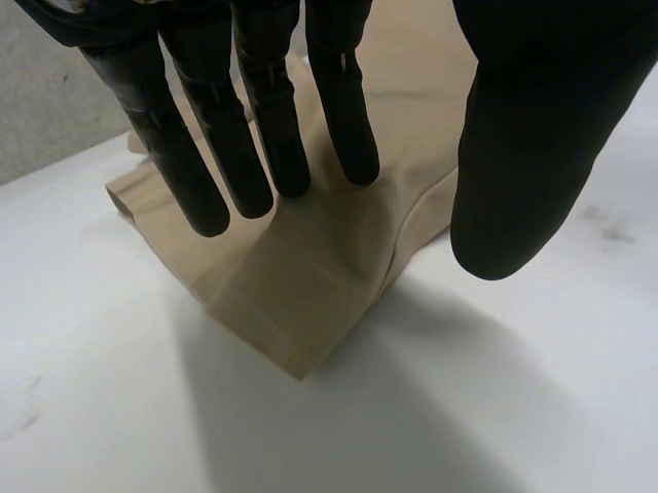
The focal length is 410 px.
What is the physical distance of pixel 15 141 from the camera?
1.939 ft

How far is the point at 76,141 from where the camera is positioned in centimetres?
62.5

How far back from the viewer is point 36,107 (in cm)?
58.7

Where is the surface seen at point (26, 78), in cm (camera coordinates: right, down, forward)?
(-43.3, -24.5, 57.0)

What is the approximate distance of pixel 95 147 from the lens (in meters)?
0.634

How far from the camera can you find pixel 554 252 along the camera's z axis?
33.4cm

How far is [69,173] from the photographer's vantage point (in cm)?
58.7

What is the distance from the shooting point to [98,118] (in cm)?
62.9

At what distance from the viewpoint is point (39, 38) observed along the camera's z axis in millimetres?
561

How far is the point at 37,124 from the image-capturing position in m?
0.595

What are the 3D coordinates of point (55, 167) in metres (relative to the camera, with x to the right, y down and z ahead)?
(-0.416, -0.124, 0.605)

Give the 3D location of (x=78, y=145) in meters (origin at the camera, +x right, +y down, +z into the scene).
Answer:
(-0.394, -0.164, 0.628)
